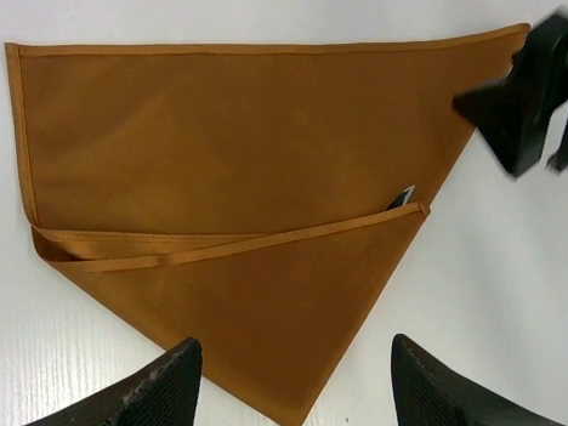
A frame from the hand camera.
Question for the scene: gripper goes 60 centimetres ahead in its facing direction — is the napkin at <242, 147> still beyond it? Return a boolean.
false
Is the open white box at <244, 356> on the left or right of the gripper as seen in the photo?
not in frame
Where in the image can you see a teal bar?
no teal bar visible
